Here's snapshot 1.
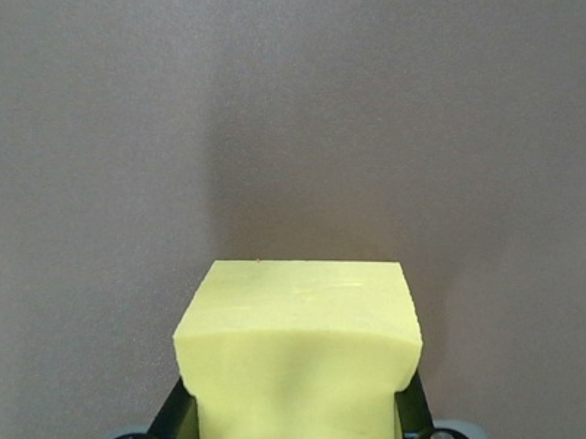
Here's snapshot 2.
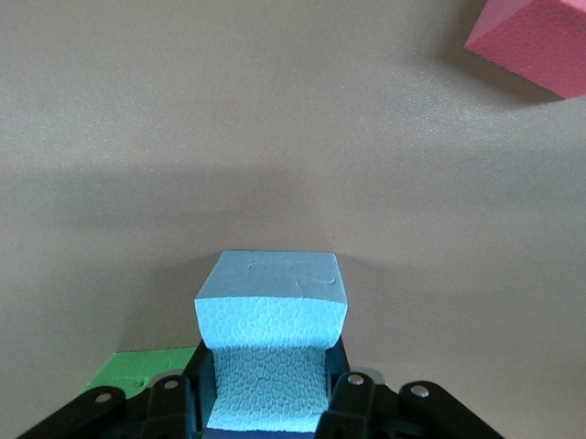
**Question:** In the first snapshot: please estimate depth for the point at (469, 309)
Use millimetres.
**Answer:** About 195 millimetres

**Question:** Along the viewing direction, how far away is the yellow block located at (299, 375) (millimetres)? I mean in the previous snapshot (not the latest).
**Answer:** About 141 millimetres

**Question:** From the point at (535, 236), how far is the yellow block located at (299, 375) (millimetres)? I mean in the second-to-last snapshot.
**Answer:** About 99 millimetres

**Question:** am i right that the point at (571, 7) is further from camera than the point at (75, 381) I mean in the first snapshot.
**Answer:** No

